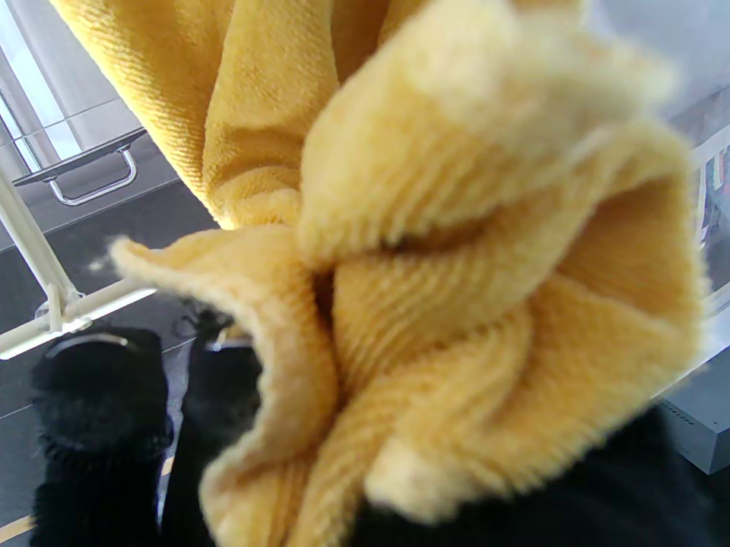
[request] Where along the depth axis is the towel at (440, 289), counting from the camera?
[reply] 2.1 inches
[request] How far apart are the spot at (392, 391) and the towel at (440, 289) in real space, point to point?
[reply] 0.6 inches
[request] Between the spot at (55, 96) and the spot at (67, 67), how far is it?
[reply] 1.2 inches
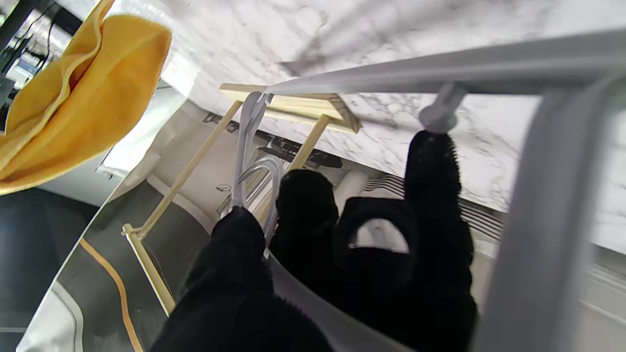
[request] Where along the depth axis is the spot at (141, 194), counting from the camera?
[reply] 35.8 inches
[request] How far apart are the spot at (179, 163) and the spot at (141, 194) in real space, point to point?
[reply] 6.5 inches
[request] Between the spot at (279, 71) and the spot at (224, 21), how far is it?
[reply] 3.4 inches
